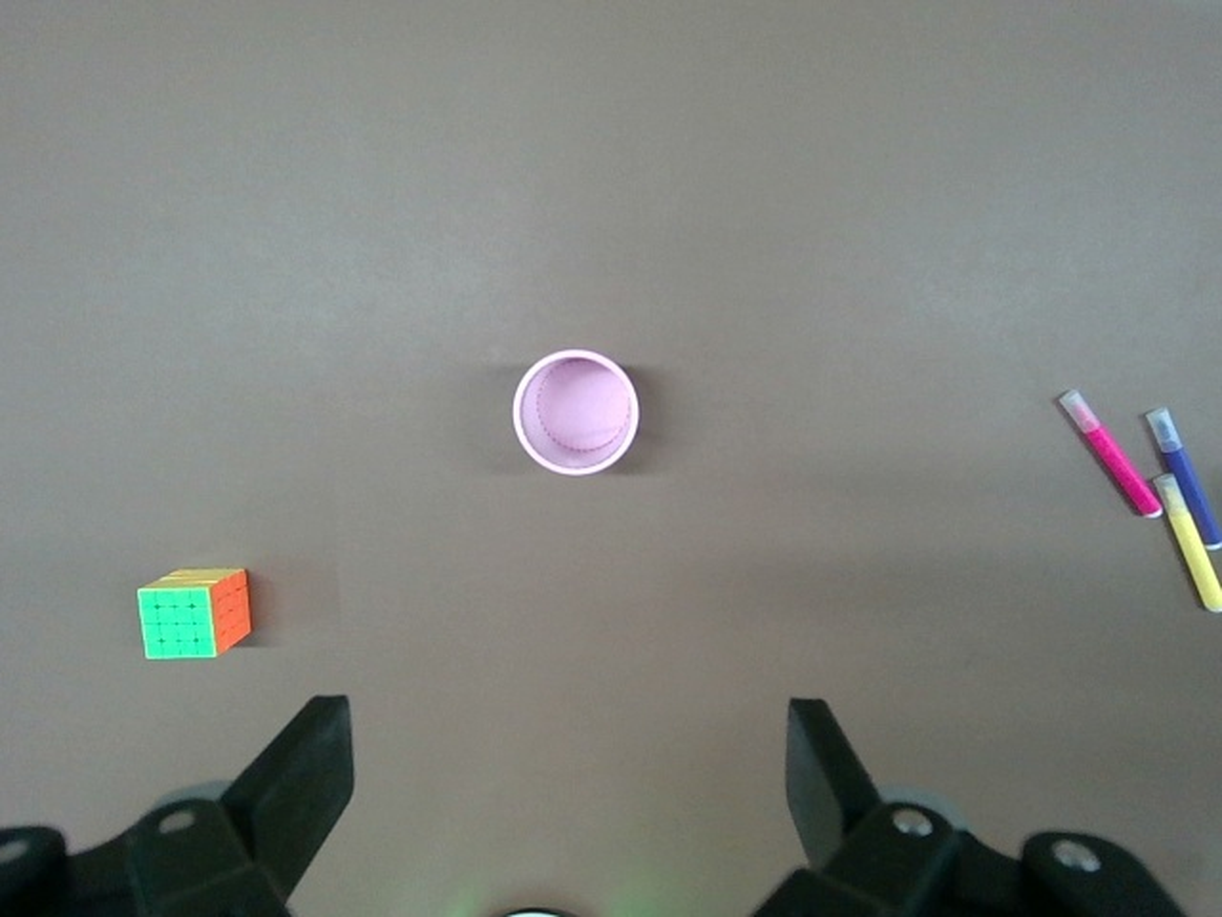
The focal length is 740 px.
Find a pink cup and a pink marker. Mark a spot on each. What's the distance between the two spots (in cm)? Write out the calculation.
Pink cup: pixel (577, 411), depth ≈ 61.8 cm
Pink marker: pixel (1108, 453), depth ≈ 62.0 cm
Difference in the image plane ≈ 45.0 cm
Depth difference = 62.0 - 61.8 = 0.2 cm
Straight-line distance = √(difference in the image plane² + depth difference²) = √(45.0² + 0.2²) = 45.0 cm
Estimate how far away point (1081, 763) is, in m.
0.666
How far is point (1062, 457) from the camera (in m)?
0.628
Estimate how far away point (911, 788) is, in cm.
67.1
